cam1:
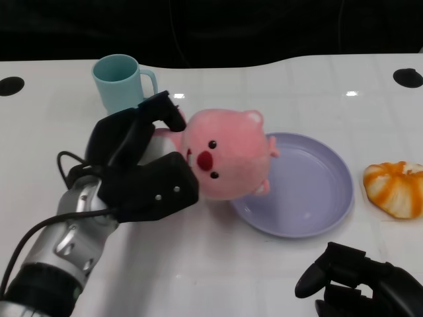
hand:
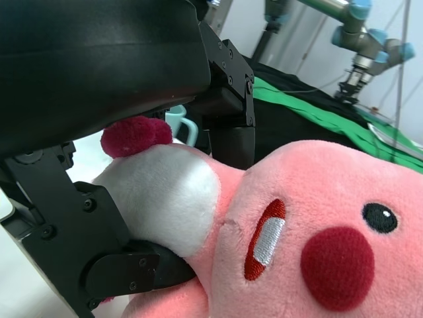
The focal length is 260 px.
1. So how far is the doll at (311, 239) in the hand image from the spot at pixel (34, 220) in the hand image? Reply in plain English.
The distance separating the doll at (311, 239) in the hand image and the spot at pixel (34, 220) in the hand image is roughly 8.0 cm.
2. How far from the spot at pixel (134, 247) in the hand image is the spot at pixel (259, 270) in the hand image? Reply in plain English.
Going straight from the spot at pixel (259, 270) in the hand image to the spot at pixel (134, 247) in the hand image covers 4.4 cm.
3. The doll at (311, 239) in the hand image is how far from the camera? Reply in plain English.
The doll at (311, 239) in the hand image has a depth from the camera of 8.0 cm.
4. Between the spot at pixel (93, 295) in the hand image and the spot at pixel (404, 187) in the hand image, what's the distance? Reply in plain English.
The spot at pixel (93, 295) in the hand image and the spot at pixel (404, 187) in the hand image sit about 10.2 cm from each other.
